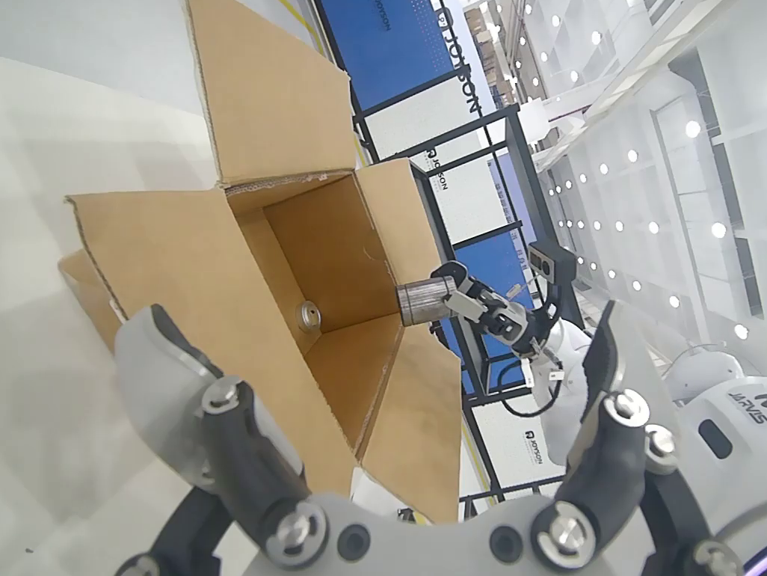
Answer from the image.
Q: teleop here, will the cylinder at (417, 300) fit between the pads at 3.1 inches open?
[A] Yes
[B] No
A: A
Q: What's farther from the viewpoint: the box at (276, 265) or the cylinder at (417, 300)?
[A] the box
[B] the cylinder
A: A
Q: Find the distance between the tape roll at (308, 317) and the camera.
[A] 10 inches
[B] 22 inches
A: B
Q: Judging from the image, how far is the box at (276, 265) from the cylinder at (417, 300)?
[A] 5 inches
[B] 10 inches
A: B
